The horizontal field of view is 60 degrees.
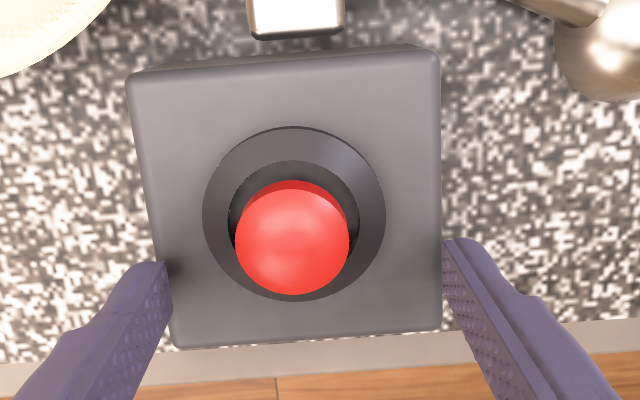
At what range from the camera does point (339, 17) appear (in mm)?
168

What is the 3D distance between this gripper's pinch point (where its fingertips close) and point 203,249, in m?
0.032

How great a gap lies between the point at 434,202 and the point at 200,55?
95mm

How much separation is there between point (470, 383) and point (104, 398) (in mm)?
1312

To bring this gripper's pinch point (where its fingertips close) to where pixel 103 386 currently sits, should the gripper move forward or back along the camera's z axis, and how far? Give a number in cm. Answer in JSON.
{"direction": "back", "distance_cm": 5.5}

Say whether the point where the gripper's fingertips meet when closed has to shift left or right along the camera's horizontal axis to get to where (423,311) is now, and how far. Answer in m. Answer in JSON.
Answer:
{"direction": "right", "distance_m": 0.037}

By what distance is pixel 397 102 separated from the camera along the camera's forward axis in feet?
0.517

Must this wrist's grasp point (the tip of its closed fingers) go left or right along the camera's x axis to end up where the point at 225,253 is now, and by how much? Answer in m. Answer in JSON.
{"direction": "left", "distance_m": 0.024}

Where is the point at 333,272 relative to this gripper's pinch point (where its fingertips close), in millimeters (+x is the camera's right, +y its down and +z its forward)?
(8, -3, -19)

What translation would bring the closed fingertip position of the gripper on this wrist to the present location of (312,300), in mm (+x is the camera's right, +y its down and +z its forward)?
(2, 9, 10)

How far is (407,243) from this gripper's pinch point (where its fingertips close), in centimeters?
3.3

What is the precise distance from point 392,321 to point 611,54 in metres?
0.110

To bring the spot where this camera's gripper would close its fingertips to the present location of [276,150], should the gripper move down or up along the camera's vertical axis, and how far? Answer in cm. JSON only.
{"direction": "up", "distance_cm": 3.6}

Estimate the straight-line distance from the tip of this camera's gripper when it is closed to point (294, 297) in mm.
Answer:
9

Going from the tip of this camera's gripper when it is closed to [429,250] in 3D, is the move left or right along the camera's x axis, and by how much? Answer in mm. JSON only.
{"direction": "right", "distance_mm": 38}

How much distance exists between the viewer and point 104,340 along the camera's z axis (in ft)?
0.406

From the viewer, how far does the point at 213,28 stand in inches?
7.51

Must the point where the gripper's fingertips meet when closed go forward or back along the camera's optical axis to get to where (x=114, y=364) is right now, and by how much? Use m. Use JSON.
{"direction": "back", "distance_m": 0.047}

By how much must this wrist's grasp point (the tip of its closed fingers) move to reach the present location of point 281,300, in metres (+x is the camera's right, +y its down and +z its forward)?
(-0.008, 0.008, 0.005)

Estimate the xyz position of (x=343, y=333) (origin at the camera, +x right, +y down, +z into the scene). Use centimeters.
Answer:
(0.8, 4.3, 18.1)
